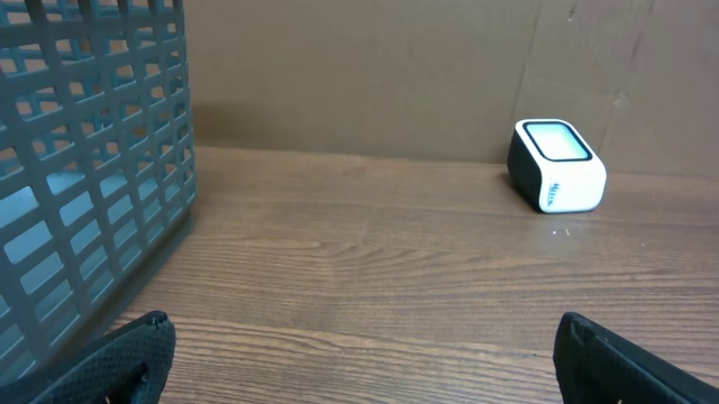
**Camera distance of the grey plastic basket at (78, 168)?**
Approximately 238 millimeters

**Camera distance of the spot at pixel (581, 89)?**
Approximately 532 millimeters

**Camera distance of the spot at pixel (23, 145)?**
Approximately 192 millimeters

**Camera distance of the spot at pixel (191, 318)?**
Approximately 309 millimeters

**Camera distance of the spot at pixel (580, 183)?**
Approximately 450 millimeters

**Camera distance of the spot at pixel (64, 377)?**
Approximately 61 millimeters

